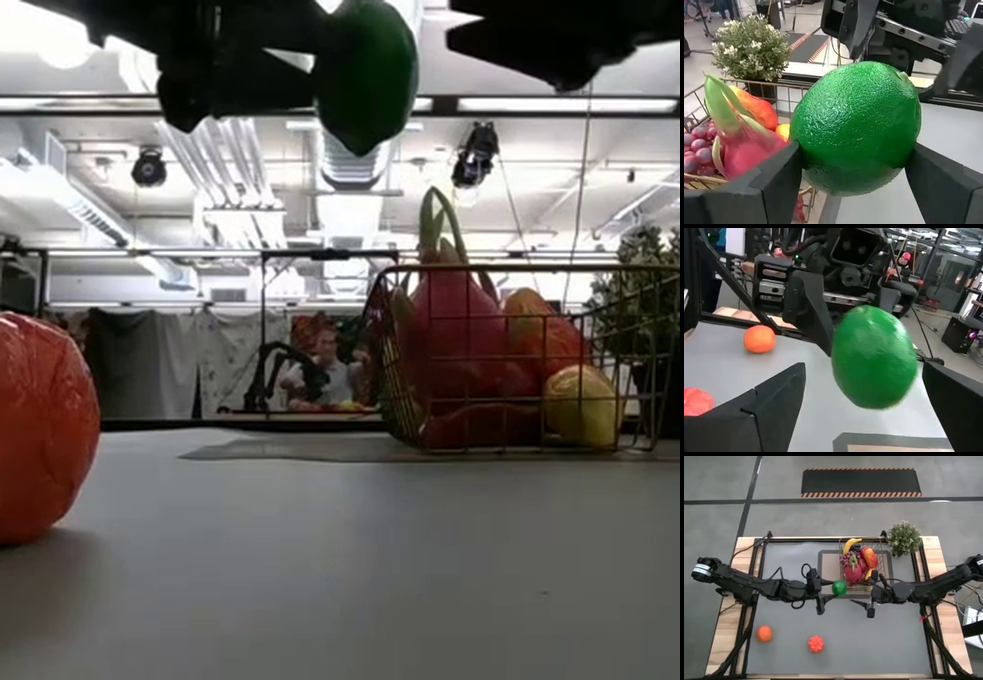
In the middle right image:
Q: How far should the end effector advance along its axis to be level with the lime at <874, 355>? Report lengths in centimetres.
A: Approx. 0.7 centimetres.
